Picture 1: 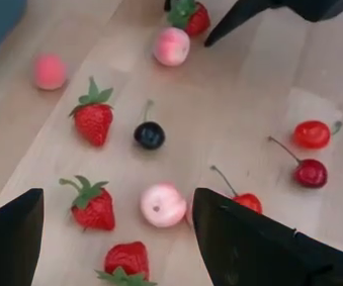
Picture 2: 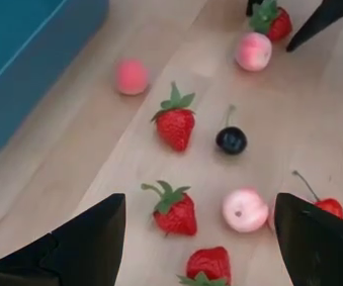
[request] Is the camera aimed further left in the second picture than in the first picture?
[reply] yes
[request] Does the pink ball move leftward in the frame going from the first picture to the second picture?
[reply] no
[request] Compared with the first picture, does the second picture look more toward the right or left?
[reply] left
